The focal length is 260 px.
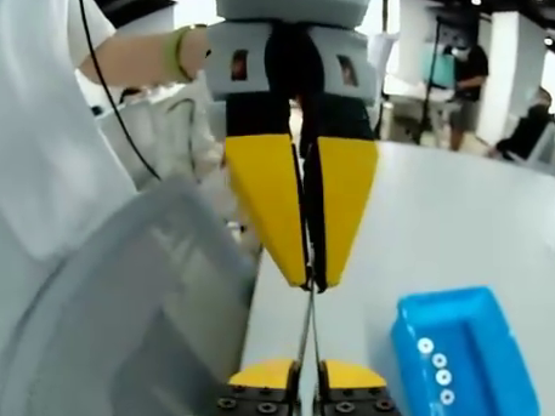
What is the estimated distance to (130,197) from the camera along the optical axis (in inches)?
8.68

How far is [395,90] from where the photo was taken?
1891 mm

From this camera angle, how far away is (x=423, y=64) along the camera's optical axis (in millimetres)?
1540

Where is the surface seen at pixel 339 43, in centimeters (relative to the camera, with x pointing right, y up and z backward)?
(2.7, 8.0, -10.3)

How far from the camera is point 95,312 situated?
6.37 inches

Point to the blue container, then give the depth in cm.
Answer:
(498, 341), 16.2 cm

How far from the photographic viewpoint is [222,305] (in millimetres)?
278

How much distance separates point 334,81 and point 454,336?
282mm

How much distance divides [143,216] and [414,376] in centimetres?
28.6

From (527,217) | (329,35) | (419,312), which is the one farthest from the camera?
(527,217)

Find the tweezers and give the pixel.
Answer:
(306, 336)

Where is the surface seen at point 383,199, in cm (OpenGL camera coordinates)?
(19.5, 1.8, -45.0)

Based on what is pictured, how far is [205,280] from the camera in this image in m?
0.27

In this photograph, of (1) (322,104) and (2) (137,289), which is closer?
(1) (322,104)

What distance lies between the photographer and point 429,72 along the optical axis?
144.6cm

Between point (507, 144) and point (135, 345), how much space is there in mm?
1888

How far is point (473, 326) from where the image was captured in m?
0.21

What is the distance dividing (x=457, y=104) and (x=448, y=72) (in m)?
0.47

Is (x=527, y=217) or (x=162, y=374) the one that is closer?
(x=162, y=374)
